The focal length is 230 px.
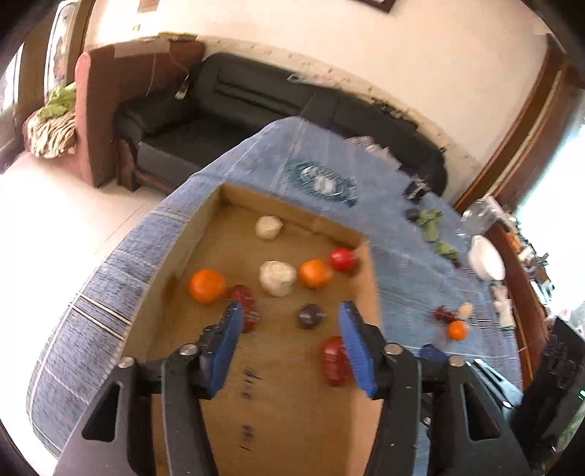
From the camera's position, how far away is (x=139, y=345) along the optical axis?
0.434ft

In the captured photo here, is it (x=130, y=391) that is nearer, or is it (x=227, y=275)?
(x=130, y=391)

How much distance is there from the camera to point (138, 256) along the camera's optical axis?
0.19 m

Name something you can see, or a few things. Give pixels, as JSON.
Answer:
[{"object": "patterned throw", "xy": [51, 128]}]

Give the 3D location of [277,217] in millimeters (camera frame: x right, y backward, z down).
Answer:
(-18, -289, -38)

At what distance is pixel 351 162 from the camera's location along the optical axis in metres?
0.56

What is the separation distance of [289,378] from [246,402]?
45 millimetres

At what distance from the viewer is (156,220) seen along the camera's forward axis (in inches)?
9.04

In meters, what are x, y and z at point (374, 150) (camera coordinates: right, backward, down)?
(0.390, -0.941, -0.451)

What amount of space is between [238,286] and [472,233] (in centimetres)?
72.4

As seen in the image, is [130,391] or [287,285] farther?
[287,285]

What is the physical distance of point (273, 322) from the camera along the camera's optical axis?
20.7 centimetres

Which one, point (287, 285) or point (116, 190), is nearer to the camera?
point (287, 285)

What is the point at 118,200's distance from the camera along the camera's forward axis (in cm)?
106.8

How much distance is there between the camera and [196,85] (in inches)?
44.60

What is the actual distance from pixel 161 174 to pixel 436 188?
167.1 centimetres

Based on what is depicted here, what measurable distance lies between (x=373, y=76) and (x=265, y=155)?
4.397ft

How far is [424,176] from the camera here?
1236mm
